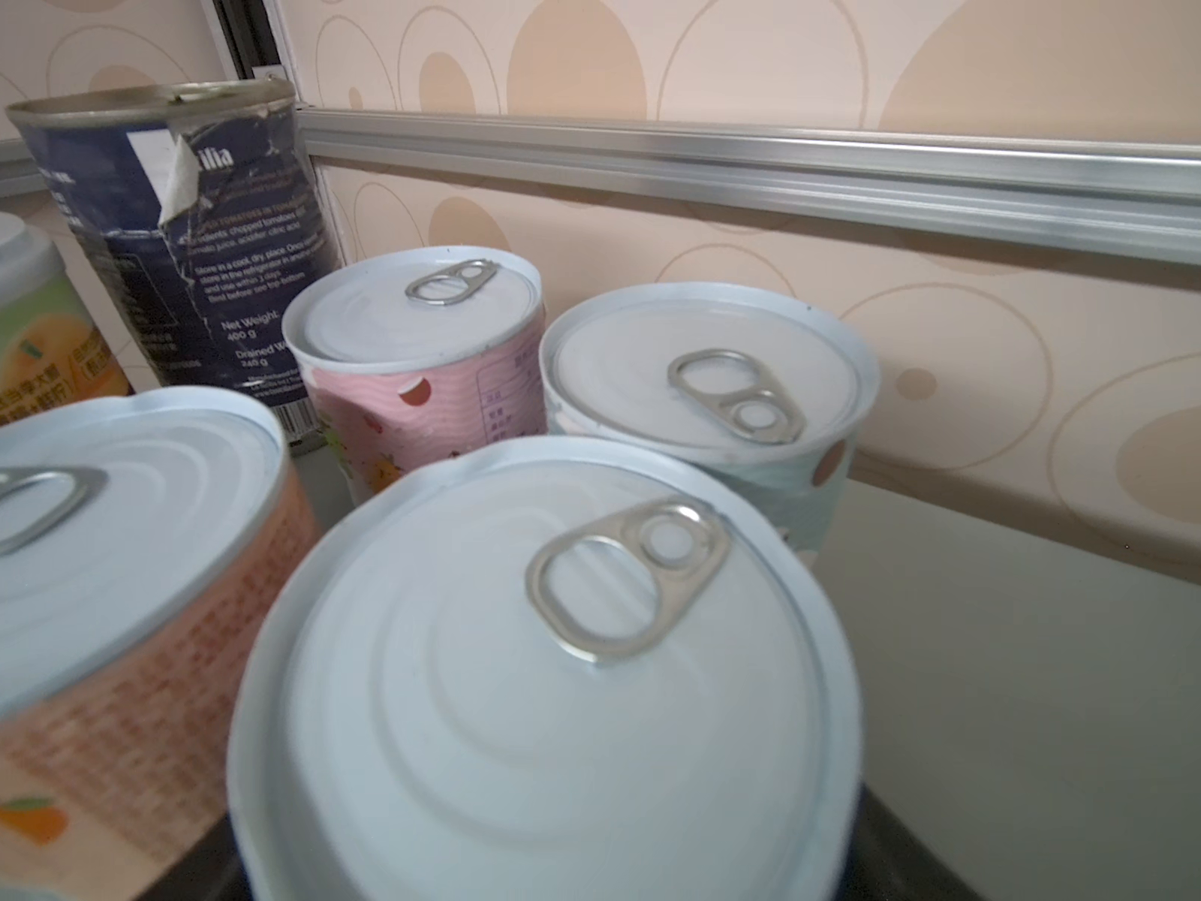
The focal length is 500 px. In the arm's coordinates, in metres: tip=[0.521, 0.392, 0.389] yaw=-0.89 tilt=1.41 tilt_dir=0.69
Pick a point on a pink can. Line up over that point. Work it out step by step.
Pink can: pixel (414, 335)
Going straight down, the gripper lands at: (551, 732)
Error right in the picture: about -0.035 m
Error up in the picture: about 0.080 m
Picture right, in the arm's axes = (cos(yaw), sin(yaw)) = (cos(-0.89), sin(-0.89)) = (0.629, -0.777)
Picture up, in the arm's axes = (-sin(yaw), cos(yaw)) = (0.777, 0.629)
Move = error right * picture right + error up * picture up = -0.035 * (0.629, -0.777) + 0.080 * (0.777, 0.629) = (0.040, 0.078) m
Goal = tip + move = (0.521, 0.392) + (0.040, 0.078) = (0.561, 0.470) m
Length of the move = sqrt(0.040^2 + 0.078^2) = 0.088 m
Already lined up (within 0.02 m)? 0.088 >= 0.02, so no
